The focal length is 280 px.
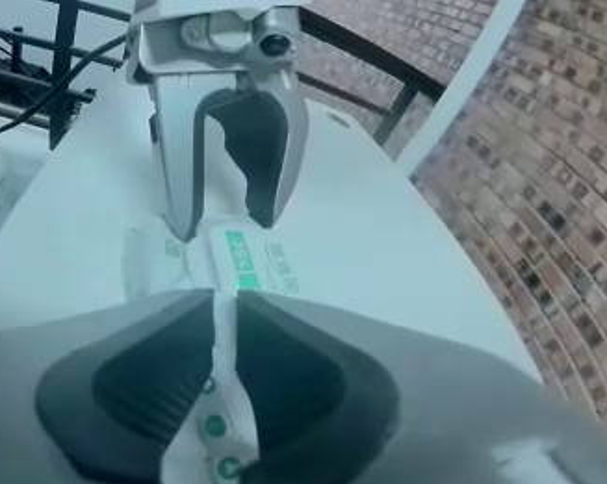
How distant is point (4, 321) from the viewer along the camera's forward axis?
11.5 cm

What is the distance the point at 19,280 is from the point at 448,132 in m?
1.422

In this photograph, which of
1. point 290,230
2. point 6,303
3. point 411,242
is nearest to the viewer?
point 6,303

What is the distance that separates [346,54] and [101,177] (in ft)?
6.986

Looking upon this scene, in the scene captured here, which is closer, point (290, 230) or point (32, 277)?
point (32, 277)

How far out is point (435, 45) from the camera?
3.902ft

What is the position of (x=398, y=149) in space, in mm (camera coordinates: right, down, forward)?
(503, -449, 1417)

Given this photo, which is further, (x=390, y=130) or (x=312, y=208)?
(x=390, y=130)

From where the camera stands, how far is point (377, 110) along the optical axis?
3.825 feet

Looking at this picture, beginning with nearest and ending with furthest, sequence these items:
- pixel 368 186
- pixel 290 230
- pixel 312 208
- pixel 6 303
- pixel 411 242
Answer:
pixel 6 303, pixel 290 230, pixel 312 208, pixel 411 242, pixel 368 186

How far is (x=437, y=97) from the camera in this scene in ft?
3.854

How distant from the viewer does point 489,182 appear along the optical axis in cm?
102.8

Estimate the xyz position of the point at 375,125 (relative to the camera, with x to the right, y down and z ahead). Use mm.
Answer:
(443, -646, 1558)

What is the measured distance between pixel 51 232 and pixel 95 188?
0.206 feet

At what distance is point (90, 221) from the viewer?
18.5cm

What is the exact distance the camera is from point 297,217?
32.9 cm

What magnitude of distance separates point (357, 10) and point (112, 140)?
2.242 meters

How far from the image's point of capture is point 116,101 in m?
0.297

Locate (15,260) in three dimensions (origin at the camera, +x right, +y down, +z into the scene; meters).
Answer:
(-0.188, 0.029, 0.134)

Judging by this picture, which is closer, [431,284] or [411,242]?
[431,284]

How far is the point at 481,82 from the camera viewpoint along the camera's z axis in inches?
39.97

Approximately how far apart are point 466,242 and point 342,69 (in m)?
1.482

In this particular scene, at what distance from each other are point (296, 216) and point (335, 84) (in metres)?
1.957
